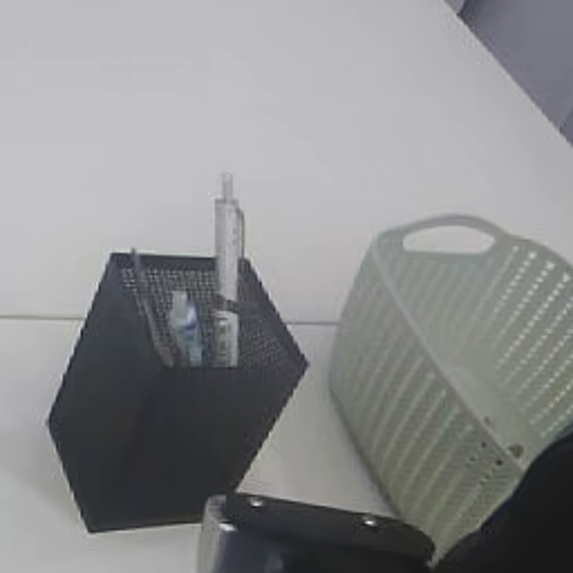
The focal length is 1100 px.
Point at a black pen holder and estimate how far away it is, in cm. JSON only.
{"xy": [155, 433], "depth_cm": 46.2}
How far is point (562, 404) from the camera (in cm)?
65.1
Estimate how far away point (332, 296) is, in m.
0.712
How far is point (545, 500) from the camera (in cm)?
28.4
